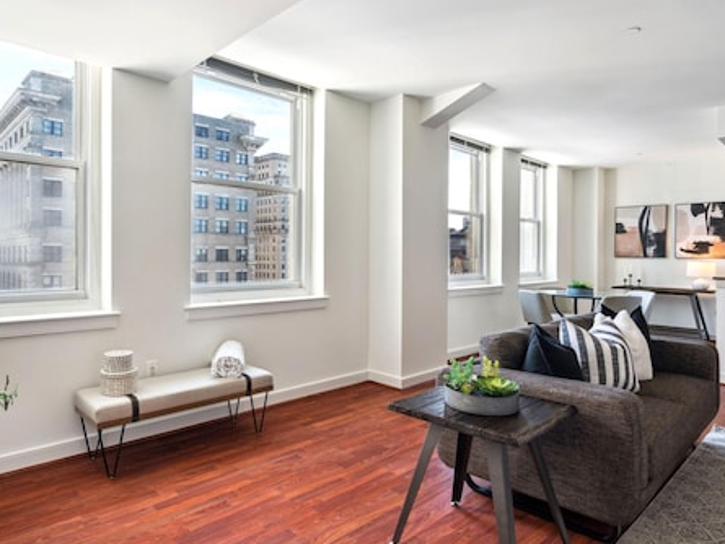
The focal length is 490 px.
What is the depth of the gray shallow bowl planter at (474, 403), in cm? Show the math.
Opposite edges: (443, 399), (518, 406)
Physical size ≈ 28.6 cm
Size in the image = √((518 − 443)² + (406 − 399)²) = 75 px
Depth = focal length × physical size ÷ size in the image = 490 × 28.6 ÷ 75 = 186.9 cm
